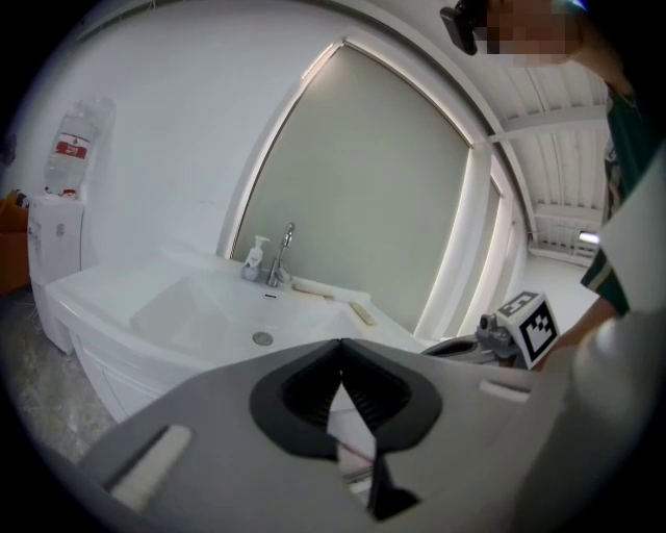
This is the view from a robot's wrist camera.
Input: What's farther from the viewpoint: the surface at <293, 296> or the surface at <433, 219>?
Output: The surface at <433, 219>.
Input: Distance of the surface at <361, 137> from the lens?
Output: 76.8 cm.
Input: Guess how far the soap bottle @ <252, 259> is from the lens.
Output: 51.4 cm.
